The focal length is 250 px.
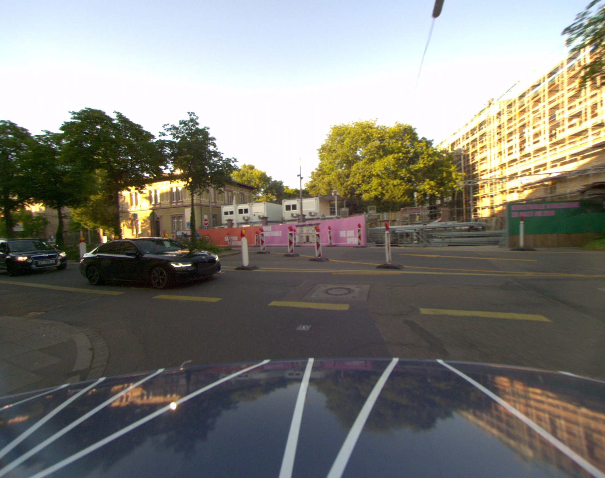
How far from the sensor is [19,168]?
20.3 meters

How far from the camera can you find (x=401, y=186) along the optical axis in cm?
4051

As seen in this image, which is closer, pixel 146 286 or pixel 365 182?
pixel 146 286

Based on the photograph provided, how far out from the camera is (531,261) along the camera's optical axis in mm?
8148

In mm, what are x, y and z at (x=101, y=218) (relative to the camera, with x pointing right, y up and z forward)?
(-32512, 3451, 41908)

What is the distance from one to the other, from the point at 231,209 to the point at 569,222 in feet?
112

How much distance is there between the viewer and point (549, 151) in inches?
1179

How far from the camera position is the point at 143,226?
40785 mm

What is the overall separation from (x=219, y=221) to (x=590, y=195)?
40285 mm

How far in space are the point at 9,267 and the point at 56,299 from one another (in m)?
7.08

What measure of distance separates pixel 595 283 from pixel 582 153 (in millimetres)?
30526

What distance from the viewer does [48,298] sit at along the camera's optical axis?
7491 mm

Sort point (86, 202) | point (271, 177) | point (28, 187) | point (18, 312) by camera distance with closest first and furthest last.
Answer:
point (18, 312) → point (28, 187) → point (86, 202) → point (271, 177)

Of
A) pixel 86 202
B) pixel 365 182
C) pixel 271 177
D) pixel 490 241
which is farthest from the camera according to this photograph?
pixel 271 177

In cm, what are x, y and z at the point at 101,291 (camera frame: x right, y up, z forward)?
(-612, -160, 793)

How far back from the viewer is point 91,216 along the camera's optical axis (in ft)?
135

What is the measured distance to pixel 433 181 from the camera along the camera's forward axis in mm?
44779

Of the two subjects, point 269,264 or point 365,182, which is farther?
point 365,182

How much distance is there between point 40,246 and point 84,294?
357 inches

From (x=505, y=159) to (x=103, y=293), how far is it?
5085 centimetres

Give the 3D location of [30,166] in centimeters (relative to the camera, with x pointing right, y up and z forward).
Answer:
(-1816, 489, 1735)

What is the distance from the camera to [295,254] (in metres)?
14.2

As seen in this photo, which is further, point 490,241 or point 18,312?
point 490,241
